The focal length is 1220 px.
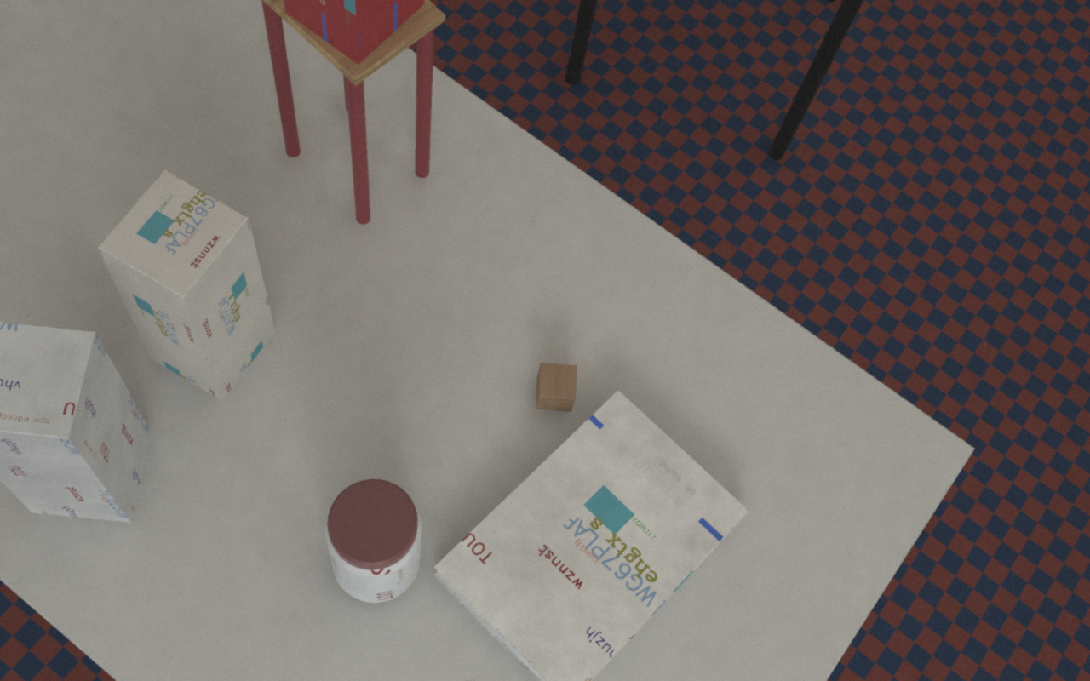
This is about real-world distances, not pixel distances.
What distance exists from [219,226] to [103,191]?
0.27 metres

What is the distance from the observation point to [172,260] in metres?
0.82

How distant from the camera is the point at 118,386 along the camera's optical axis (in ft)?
2.81

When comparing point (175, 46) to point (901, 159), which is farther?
point (901, 159)

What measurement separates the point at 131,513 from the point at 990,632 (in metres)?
1.36

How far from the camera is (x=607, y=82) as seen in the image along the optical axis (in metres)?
2.16

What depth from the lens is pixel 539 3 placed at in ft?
7.28

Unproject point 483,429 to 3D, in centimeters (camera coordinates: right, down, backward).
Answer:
(-5.0, 7.2, -99.2)

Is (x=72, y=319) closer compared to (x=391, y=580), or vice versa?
(x=391, y=580)

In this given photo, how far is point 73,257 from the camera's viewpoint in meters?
1.02

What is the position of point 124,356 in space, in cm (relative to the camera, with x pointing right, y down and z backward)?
(-33.8, 1.3, -98.6)

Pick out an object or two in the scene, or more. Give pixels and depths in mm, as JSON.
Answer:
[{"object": "box", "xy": [67, 425], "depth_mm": 761}, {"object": "cube", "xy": [556, 386], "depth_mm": 982}]

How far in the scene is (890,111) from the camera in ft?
7.23

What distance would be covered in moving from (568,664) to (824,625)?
210 mm

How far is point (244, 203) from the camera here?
3.457 feet

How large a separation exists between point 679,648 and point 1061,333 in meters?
1.37

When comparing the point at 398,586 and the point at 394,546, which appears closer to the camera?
the point at 394,546

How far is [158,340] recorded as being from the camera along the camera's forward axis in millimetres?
929
